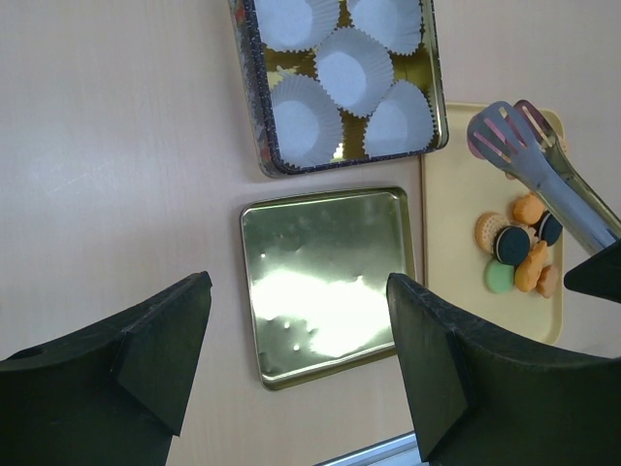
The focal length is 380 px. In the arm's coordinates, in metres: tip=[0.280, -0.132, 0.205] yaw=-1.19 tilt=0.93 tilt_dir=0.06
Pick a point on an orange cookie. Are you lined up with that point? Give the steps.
Orange cookie: at (529, 271)
Going straight down, the gripper lands at: (219, 252)
Error right in the image ≈ 0.353 m
Error up in the image ≈ -0.034 m
Image right, in the arm's axes = (cos(yaw), sin(yaw)) = (cos(-1.19), sin(-1.19)) = (0.372, -0.928)
Image up, in the arm's axes = (-sin(yaw), cos(yaw)) = (0.928, 0.372)
Move = error right * image right + error up * image up = 0.353 * (0.372, -0.928) + (-0.034) * (0.928, 0.372) = (0.100, -0.340) m
New position = tip + move = (0.280, -0.132) + (0.100, -0.340) = (0.380, -0.472) m
Distance to move = sqrt(0.100^2 + (-0.340)^2) = 0.354 m
Lined up (within 0.02 m)? 0.354 >= 0.02, so no
